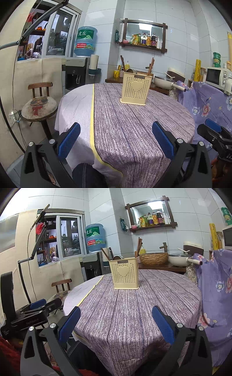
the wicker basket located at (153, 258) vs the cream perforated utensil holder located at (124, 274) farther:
the wicker basket
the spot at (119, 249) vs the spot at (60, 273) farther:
the spot at (119, 249)
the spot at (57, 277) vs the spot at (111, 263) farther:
the spot at (57, 277)
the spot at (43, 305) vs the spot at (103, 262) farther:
the spot at (103, 262)
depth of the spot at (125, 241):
1200 mm
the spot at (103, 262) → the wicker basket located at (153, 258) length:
597 mm
